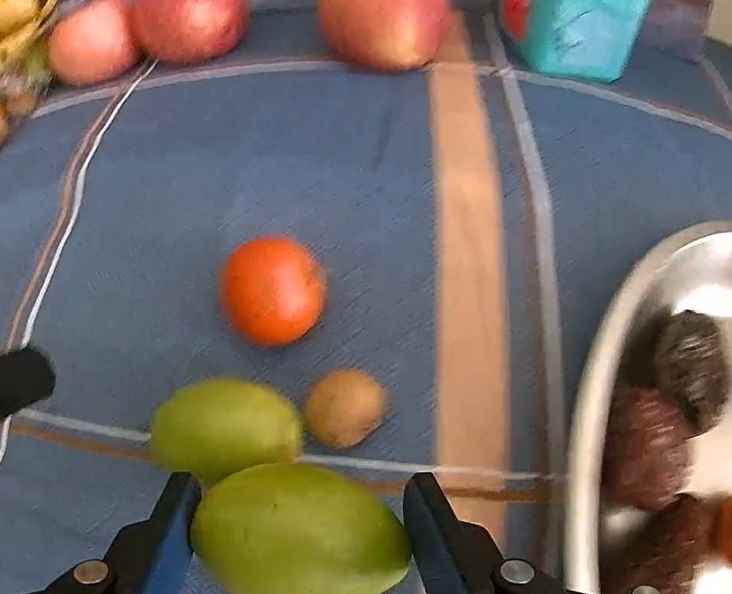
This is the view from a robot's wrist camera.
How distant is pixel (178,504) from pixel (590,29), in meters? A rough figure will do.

0.30

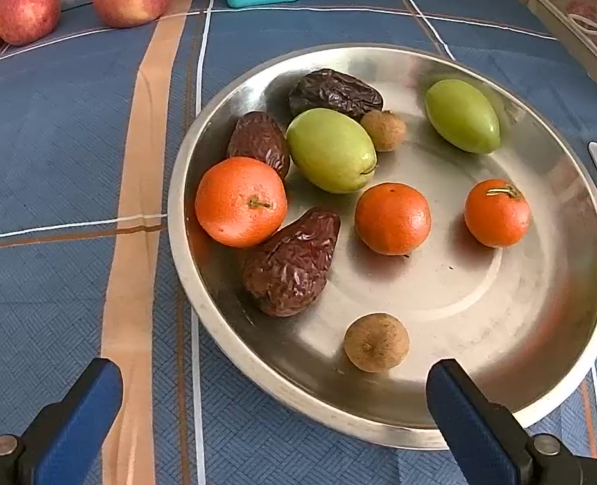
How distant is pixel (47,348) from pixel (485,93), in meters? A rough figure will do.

0.29

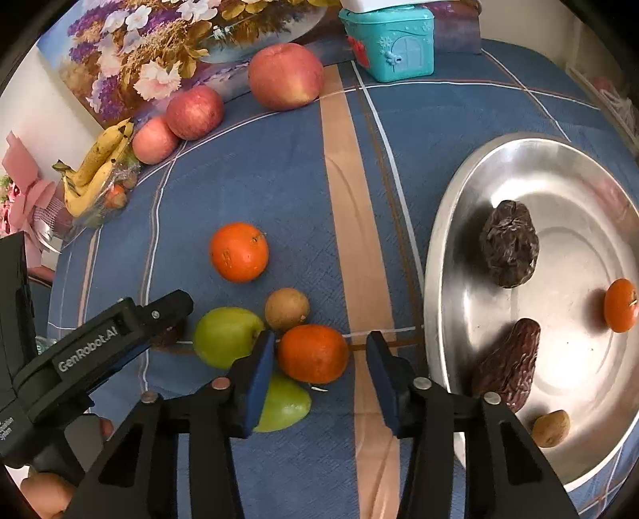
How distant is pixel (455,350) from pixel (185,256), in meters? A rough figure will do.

0.21

